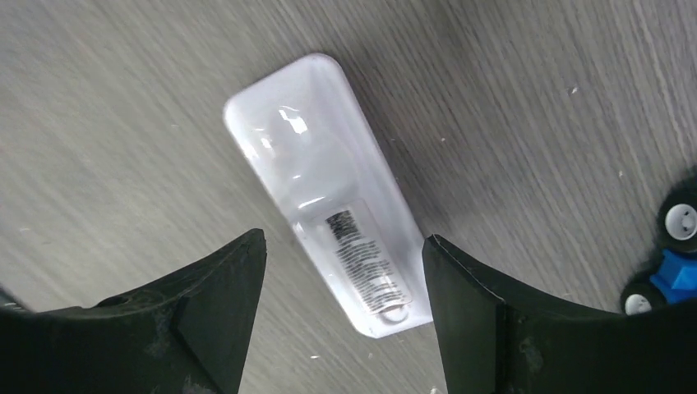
How far from the camera would you say the point at (339,212) is? Answer: 0.144 m
Is the point at (562,64) in excess of 0.23 m from the lens? True or false? Answer: false
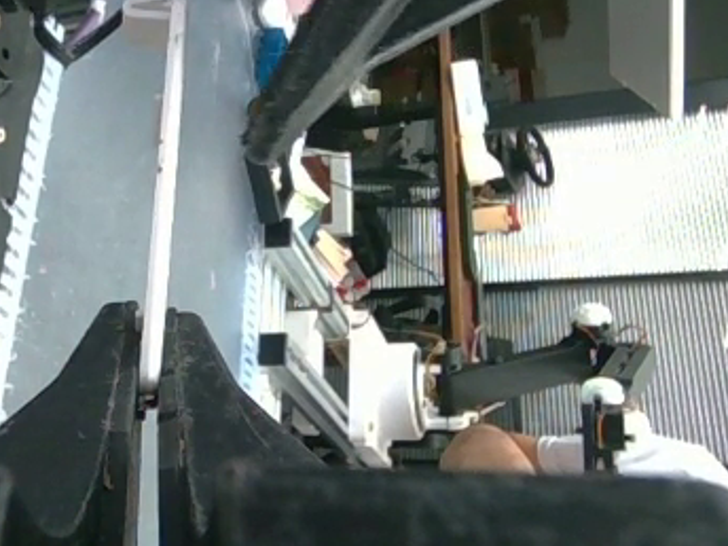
How far from the camera would you say the point at (379,398) is? Answer: 1.105 m
Is the point at (536,314) in excess of 5 m from the lens? True or false? Answer: false
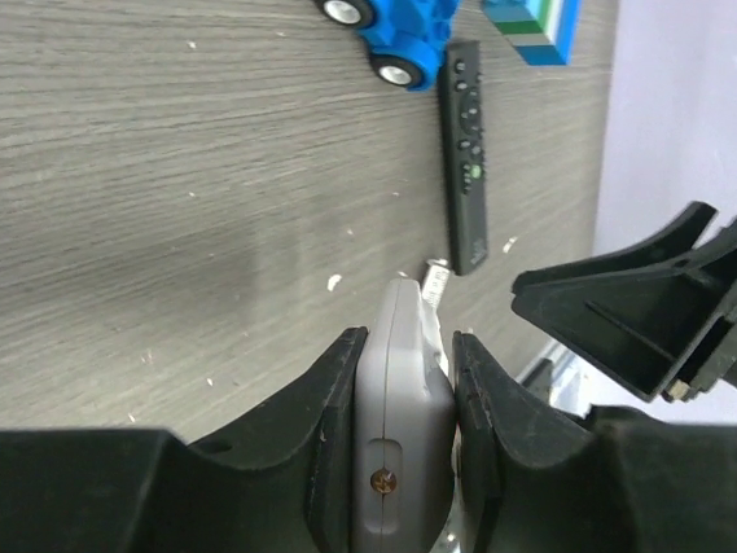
How far from the camera would you say the point at (70,534) is? Answer: 0.032 m
Is the point at (69,386) in excess of 0.5 m from the lens? True or false? Answer: false
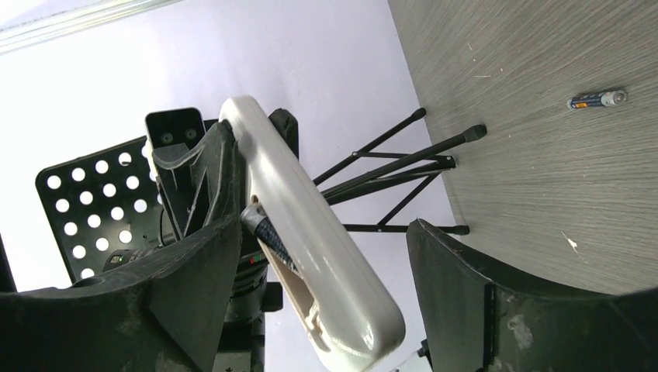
How far from the camera would you say the point at (361,311) is? Answer: 0.104 m
Is the point at (455,68) in excess of 0.9 m from the lens? True or false? Answer: false
